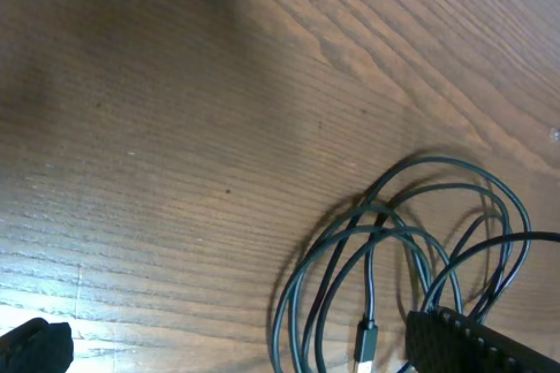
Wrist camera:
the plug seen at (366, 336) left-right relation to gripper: Right.
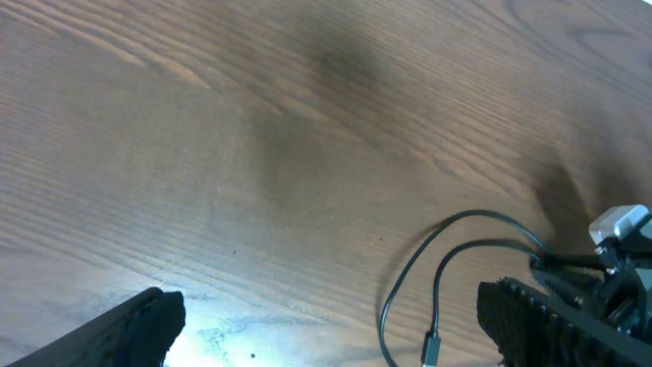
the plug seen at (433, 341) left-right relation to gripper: Right.
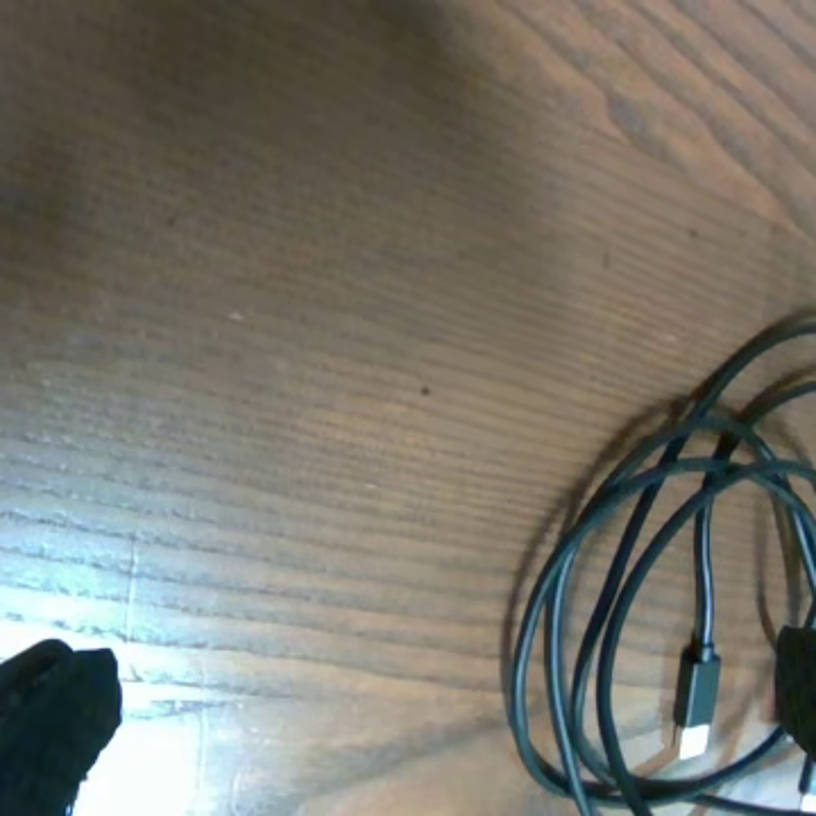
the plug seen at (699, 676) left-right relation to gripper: Right.
